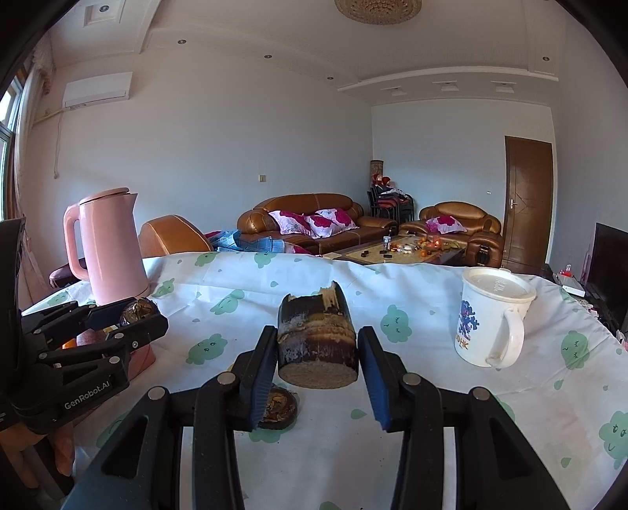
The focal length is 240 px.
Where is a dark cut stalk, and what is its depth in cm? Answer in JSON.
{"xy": [316, 337], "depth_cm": 9.7}
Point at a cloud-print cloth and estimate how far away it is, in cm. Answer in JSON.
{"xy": [393, 306], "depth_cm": 33.4}
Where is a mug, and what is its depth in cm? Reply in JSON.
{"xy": [491, 318], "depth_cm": 19.5}
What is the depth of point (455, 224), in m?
2.862
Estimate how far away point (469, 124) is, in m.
2.872
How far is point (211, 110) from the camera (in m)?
2.132
